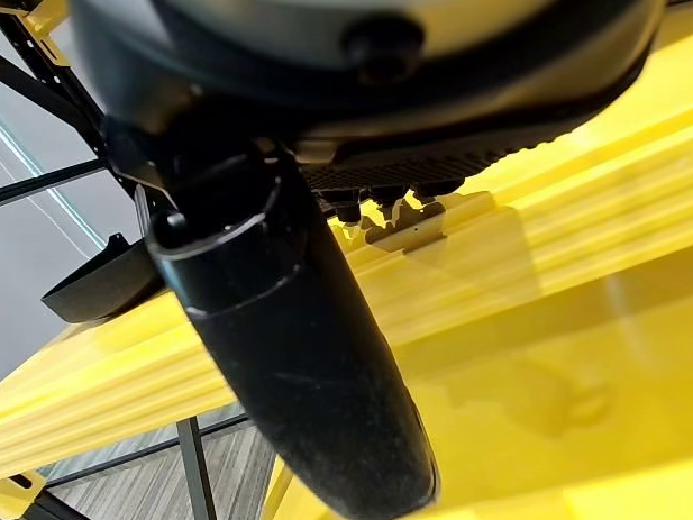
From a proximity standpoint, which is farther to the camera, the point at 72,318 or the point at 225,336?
the point at 72,318

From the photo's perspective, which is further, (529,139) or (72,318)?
(72,318)

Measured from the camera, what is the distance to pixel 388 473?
0.076m

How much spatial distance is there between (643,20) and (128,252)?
0.328 metres

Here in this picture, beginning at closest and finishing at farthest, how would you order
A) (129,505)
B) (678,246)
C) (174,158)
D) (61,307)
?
(174,158) → (678,246) → (61,307) → (129,505)

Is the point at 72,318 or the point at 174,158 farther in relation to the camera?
the point at 72,318

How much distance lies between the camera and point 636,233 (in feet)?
0.366

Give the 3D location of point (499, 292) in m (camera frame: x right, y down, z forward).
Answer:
(0.056, 0.012, 0.123)

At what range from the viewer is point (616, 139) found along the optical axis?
11.4 cm

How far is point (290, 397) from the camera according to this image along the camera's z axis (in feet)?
0.210

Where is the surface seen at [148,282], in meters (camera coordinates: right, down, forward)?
(-0.172, 0.020, 0.293)

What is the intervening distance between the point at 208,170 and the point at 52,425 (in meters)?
0.203

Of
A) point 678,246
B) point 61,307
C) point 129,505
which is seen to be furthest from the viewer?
point 129,505

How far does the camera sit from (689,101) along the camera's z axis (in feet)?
0.368

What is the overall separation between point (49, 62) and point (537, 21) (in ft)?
2.500

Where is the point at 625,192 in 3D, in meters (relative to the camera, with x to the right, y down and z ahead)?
(0.089, -0.021, 0.109)

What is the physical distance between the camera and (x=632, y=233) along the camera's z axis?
4.39 inches

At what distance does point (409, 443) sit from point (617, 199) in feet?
0.330

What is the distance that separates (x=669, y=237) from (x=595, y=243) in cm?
2.3

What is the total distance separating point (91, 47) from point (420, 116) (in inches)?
1.92

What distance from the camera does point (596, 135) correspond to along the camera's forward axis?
123 millimetres

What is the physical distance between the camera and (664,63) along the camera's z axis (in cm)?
15.5

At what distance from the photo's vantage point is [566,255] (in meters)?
0.116
